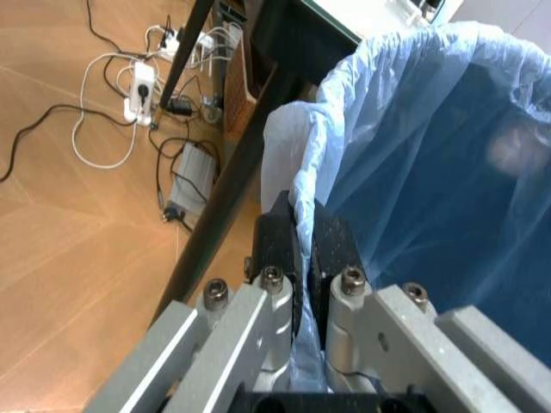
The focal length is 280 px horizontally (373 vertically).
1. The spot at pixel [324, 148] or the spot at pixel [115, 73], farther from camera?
The spot at pixel [115, 73] is the farther one.
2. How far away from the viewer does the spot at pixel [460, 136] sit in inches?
7.1 inches.
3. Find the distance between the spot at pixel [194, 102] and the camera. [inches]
51.1 inches.
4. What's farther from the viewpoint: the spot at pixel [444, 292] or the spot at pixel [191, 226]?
The spot at pixel [191, 226] is the more distant one.
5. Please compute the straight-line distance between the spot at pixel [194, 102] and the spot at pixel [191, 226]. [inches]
My estimate is 20.8 inches.
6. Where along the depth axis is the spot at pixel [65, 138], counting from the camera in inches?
Maybe 34.9 inches.
